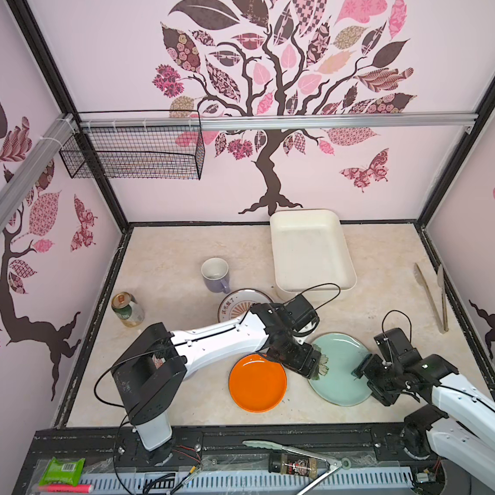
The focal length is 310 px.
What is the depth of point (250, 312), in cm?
59.9
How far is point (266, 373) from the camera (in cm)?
85.4
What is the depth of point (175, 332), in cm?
49.0
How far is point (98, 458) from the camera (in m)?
0.737
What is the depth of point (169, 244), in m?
1.174
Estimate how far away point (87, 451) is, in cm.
76.4
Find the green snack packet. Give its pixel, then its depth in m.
(57, 470), 0.709 m
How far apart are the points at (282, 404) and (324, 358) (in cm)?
16.9
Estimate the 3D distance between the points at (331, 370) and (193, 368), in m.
0.514
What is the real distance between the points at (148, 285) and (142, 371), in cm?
61.8
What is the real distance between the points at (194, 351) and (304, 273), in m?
0.653
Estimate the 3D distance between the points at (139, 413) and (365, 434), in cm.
58.3
